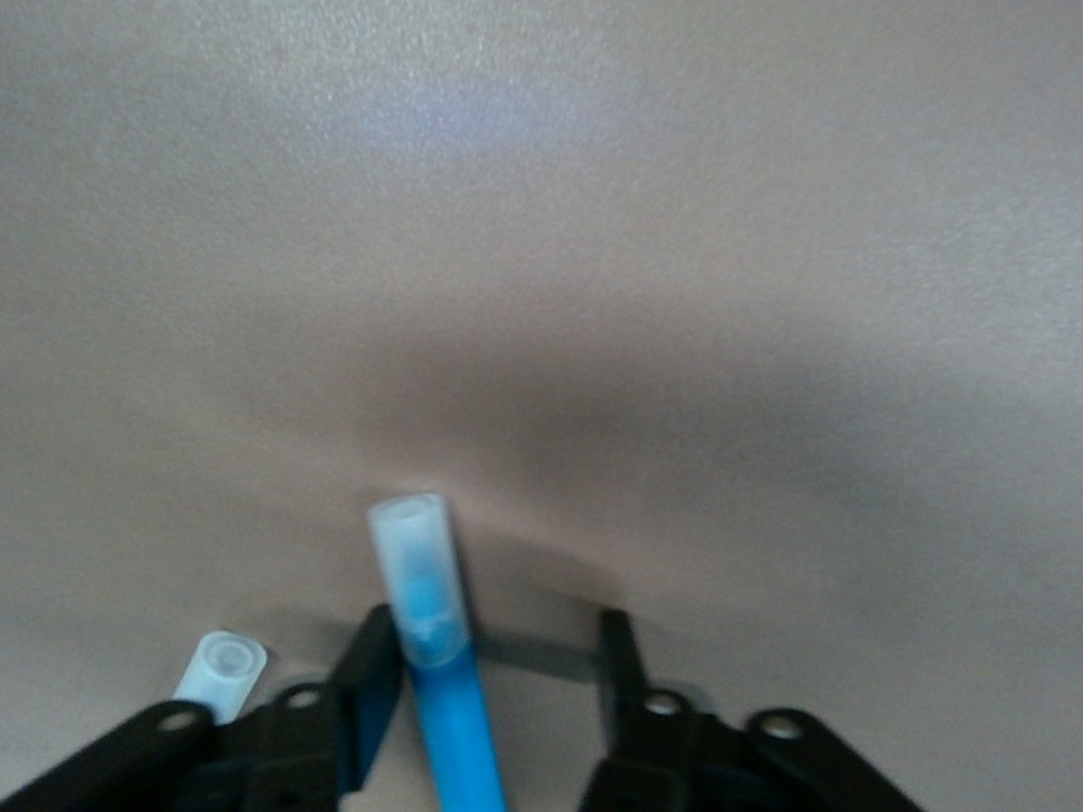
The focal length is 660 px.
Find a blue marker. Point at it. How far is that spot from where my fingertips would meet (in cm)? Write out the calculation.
Where the fingertips would meet: pixel (502, 647), depth ≈ 16.4 cm
Blue marker: pixel (450, 711), depth ≈ 14.7 cm
Ahead = object depth - fingertip depth = 14.7 - 16.4 = -1.7 cm
Right of the fingertips ≈ -1.0 cm
Down from the fingertips ≈ 0.8 cm
Total distance = √(ahead² + right² + down²) = √((-1.7)² + (-1.0)² + 0.8²) = 2.1 cm
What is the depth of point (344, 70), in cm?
12.4
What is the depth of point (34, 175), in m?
0.130
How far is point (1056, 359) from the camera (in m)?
0.137
